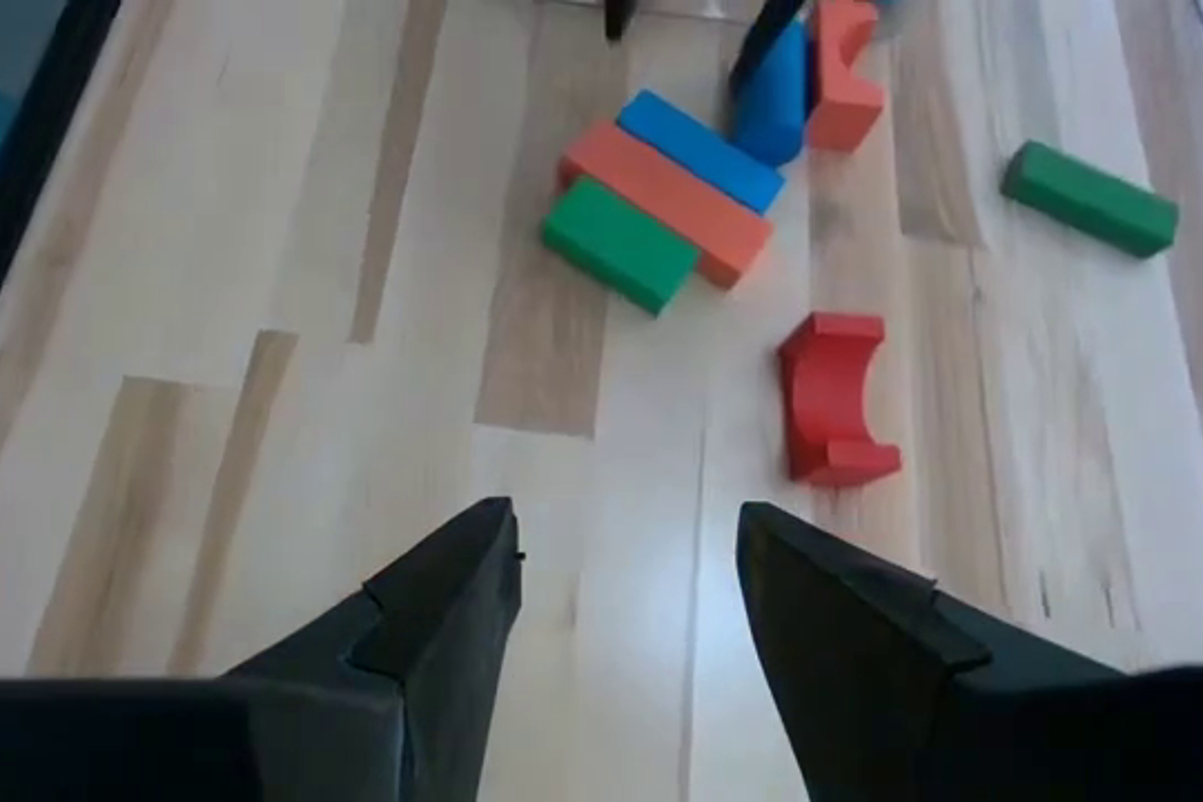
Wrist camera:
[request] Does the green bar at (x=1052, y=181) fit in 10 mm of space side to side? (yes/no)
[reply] No
